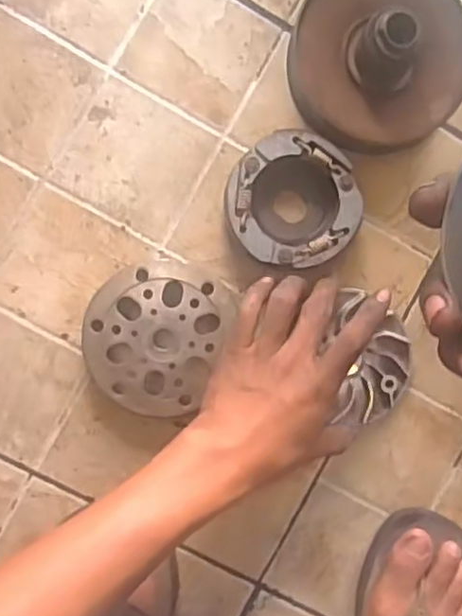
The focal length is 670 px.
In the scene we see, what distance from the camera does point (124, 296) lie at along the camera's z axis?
498 mm

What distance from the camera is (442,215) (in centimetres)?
22.7

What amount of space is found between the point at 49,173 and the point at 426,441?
37.1 centimetres

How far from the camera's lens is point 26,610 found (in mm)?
361

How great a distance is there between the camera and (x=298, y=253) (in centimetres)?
51.2

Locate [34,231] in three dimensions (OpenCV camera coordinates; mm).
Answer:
(-149, -59, 529)

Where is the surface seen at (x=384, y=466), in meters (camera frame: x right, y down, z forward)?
(0.128, 0.131, 0.546)

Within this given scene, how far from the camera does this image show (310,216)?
1.757 ft

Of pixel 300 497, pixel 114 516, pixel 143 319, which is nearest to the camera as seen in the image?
pixel 114 516

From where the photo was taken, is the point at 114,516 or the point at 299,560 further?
the point at 299,560

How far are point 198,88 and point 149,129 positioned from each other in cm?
5.1

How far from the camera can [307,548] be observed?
54.5cm

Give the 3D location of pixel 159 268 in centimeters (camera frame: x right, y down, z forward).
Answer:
(-5.2, -3.0, 50.5)

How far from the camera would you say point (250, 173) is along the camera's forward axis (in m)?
0.51

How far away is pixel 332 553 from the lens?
0.55 meters

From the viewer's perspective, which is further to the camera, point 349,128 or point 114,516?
point 349,128

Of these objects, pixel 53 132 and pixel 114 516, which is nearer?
pixel 114 516

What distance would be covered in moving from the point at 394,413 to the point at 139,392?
0.686ft

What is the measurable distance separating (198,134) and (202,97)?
3.0cm

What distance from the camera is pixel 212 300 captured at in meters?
0.50

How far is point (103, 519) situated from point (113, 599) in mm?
44

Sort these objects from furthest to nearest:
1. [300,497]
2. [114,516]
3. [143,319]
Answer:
[300,497] > [143,319] > [114,516]
